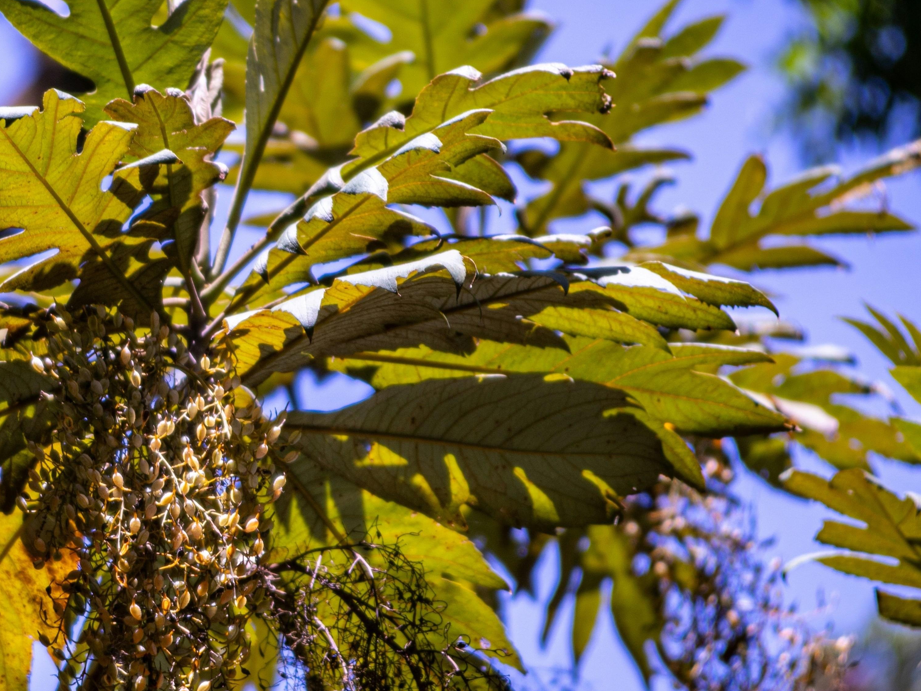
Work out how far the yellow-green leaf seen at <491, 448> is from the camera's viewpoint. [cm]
81.7 cm
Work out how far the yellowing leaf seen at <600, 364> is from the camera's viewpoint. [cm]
84.7 cm
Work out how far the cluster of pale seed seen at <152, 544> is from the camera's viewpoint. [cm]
67.6 cm
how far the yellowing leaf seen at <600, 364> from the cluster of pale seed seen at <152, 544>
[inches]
11.2 in
